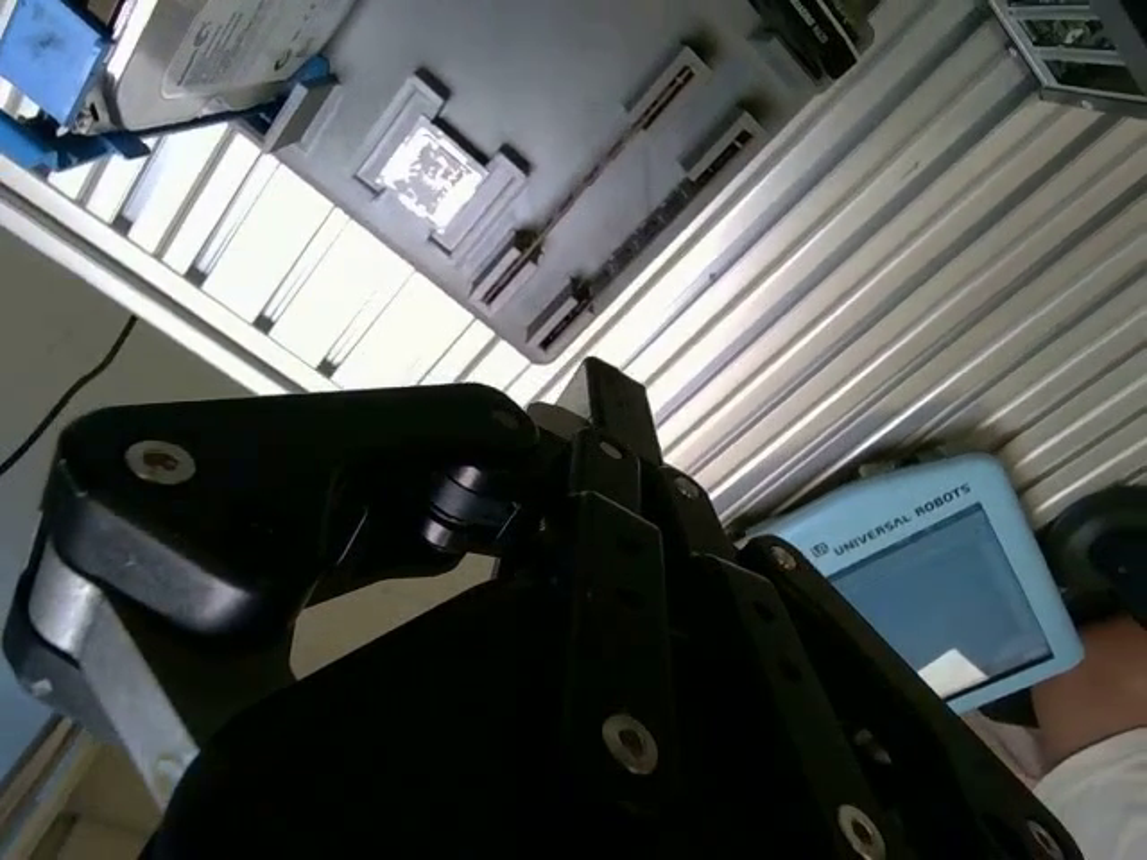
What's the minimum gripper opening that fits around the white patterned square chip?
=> 37 millimeters
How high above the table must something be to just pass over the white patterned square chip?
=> 18 millimeters
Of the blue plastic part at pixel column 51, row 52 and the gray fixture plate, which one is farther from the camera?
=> the gray fixture plate
